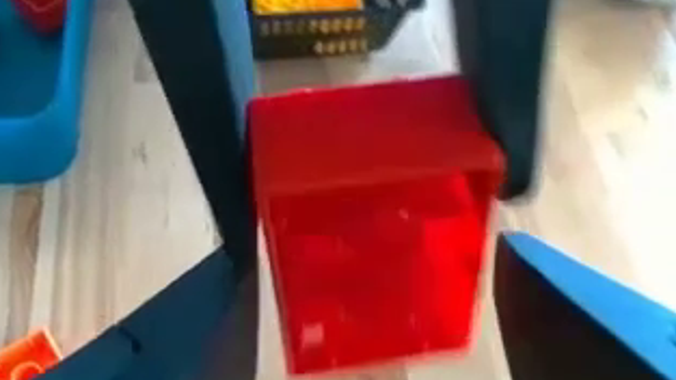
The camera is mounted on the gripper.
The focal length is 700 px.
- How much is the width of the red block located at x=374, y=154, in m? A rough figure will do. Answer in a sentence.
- The red block located at x=374, y=154 has a width of 0.03 m.
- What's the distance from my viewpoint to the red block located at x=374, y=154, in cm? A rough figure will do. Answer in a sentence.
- Seen from the camera, the red block located at x=374, y=154 lies at a depth of 9 cm.
